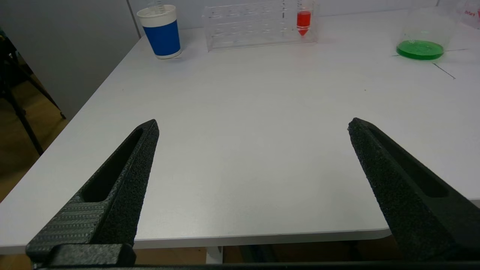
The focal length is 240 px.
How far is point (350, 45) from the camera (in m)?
0.48
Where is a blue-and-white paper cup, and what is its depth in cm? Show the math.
Position in the image: (159, 23)
Edges: (146, 34), (177, 29)
Span in pixels = sqrt((177 - 146)**2 + (34 - 29)**2) = 31 px
Real span ~ 6.3 cm
Distance = focal length * real span / span in pixels = 240 * 6.3 / 31 = 48.8 cm
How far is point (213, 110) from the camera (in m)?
0.36
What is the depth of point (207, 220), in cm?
23.1
